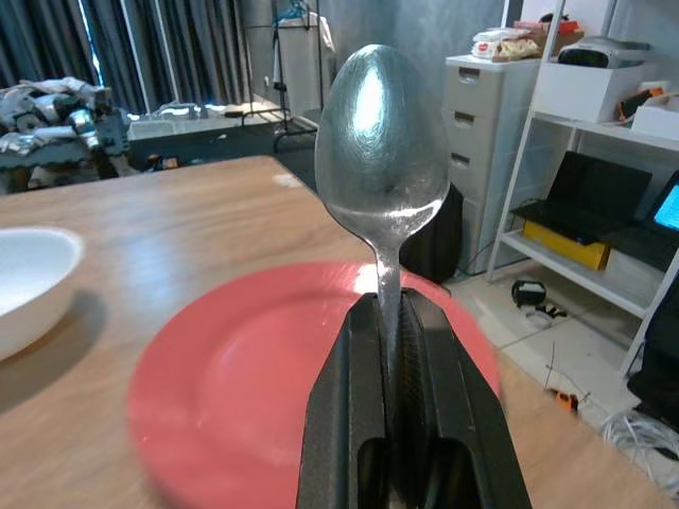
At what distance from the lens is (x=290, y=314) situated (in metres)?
0.30

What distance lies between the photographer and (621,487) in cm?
19.6

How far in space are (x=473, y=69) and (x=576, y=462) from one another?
4.155 ft

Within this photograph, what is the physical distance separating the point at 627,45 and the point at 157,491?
1.35 meters

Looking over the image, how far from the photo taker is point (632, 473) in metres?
0.20

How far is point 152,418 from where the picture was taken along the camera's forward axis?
0.701 feet

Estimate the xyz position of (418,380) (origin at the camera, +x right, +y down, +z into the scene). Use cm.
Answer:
(1.3, 2.2, 7.3)

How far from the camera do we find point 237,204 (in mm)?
519

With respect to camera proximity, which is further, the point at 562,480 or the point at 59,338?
the point at 59,338

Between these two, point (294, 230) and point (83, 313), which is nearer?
point (83, 313)

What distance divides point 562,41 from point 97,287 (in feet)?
4.55

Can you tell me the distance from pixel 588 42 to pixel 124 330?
4.162ft

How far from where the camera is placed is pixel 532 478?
0.20 m

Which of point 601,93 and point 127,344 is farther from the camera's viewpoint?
point 601,93

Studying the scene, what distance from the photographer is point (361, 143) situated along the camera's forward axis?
123 millimetres

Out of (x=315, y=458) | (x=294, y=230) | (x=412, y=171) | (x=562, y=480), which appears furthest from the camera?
(x=294, y=230)

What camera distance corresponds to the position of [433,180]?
0.410 ft

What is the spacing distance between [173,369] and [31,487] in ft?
0.26

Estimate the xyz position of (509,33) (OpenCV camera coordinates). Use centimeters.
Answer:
(50.3, -63.9, 126.0)

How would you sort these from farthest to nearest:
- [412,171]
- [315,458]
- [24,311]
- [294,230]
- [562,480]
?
[294,230], [24,311], [562,480], [412,171], [315,458]

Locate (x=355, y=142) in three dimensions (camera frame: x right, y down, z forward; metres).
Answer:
(0.005, -0.031, 0.124)

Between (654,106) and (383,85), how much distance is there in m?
1.15

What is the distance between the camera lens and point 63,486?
8.10 inches
